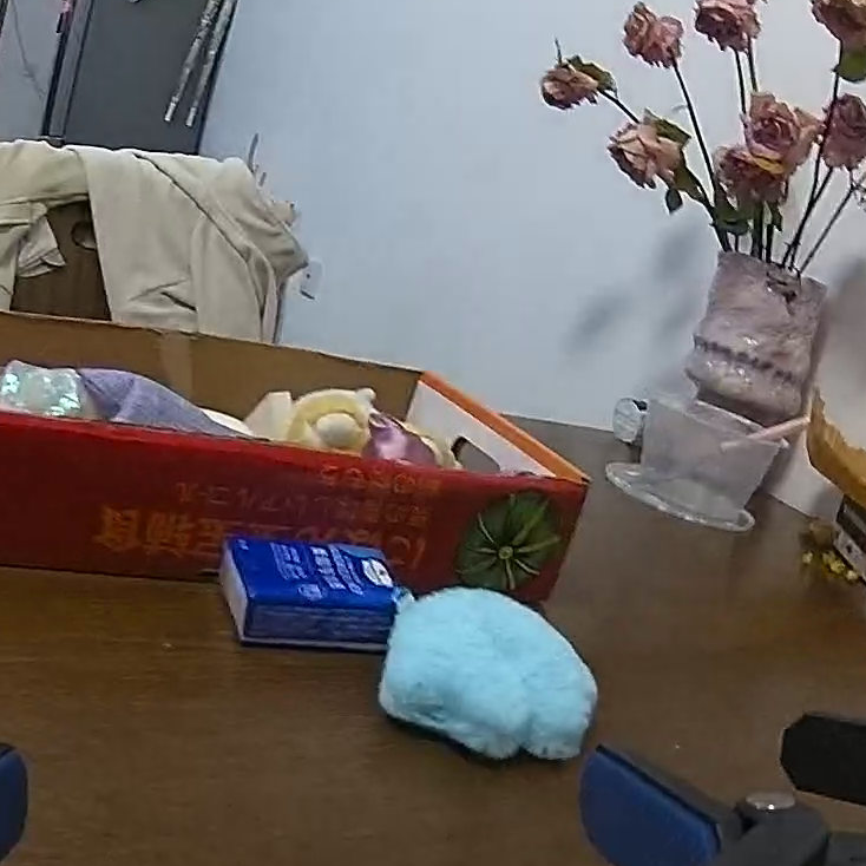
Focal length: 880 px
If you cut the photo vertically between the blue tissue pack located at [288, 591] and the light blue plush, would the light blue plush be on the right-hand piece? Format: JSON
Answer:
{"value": "yes"}
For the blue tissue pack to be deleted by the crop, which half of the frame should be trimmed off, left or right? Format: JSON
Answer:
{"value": "left"}
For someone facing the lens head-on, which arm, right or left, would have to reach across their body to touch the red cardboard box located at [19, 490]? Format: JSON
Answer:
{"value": "left"}
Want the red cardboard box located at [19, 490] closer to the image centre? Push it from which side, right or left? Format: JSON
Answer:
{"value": "left"}
